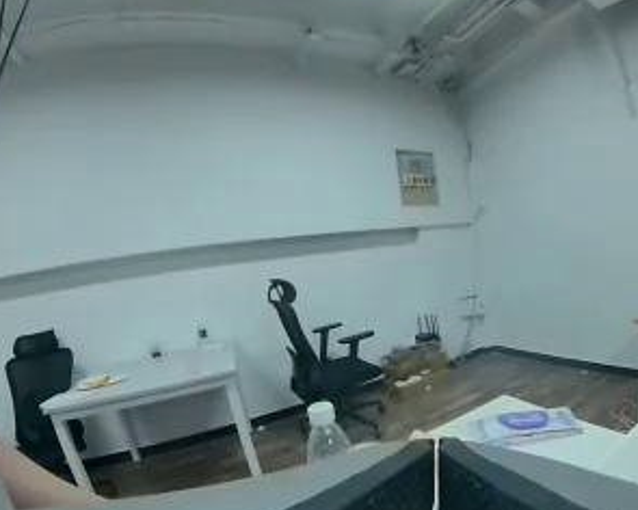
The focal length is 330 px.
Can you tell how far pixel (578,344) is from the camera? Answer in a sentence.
Pixel (578,344) sits 6.8ft from the camera.
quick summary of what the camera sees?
A white-walled room with a dark wood-look floor, a white table, two black office chairs, some boxes in the corner, and a clear bottle and a soft packet in the foreground.
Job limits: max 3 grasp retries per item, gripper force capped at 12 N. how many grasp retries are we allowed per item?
Up to 3 grasp retries are allowed per item.
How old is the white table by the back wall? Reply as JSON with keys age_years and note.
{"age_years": null, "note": "can't tell the table's age from a photo"}
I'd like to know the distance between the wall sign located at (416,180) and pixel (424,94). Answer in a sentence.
The 3D distance between the wall sign located at (416,180) and pixel (424,94) comes to 3.3ft.
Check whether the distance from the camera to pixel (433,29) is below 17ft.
Yes.
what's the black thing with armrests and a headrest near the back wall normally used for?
Sitting on
